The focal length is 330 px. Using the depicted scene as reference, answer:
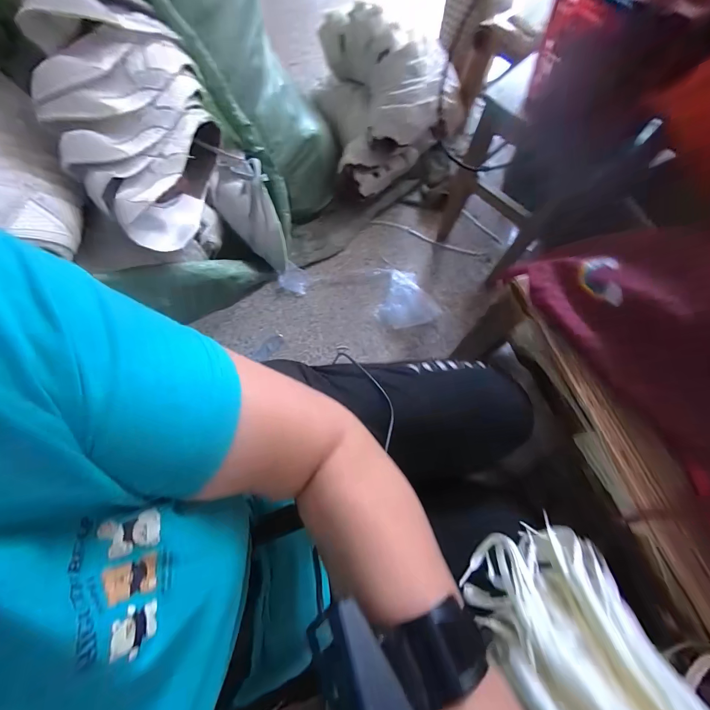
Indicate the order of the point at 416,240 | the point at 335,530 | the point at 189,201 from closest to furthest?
the point at 335,530, the point at 189,201, the point at 416,240

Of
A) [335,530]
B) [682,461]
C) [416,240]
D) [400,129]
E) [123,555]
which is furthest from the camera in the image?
[416,240]

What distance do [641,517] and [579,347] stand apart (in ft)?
0.565

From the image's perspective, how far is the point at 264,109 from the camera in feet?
2.568

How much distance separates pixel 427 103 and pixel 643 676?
98.5 centimetres

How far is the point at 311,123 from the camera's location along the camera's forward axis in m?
0.834

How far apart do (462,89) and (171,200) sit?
0.965 m

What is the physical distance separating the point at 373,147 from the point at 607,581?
95.6 centimetres

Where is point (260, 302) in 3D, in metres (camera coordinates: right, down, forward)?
(-0.262, -0.147, 0.916)

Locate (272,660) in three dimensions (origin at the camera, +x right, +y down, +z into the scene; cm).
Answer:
(-6.5, 24.1, 25.9)

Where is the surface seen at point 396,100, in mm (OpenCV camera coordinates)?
(100, -610, 787)

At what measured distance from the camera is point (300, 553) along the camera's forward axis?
0.307 meters

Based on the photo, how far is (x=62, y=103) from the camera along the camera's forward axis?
0.323 m

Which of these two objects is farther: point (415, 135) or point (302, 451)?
point (415, 135)

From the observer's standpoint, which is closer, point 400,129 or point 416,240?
point 400,129

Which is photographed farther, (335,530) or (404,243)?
(404,243)

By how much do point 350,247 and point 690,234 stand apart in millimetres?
759

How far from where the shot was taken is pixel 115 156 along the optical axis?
1.123 ft

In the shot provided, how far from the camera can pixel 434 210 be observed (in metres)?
0.979

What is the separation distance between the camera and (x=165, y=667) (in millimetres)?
158

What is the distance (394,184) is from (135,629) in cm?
112.3

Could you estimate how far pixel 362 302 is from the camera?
920 millimetres

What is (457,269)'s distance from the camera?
932mm
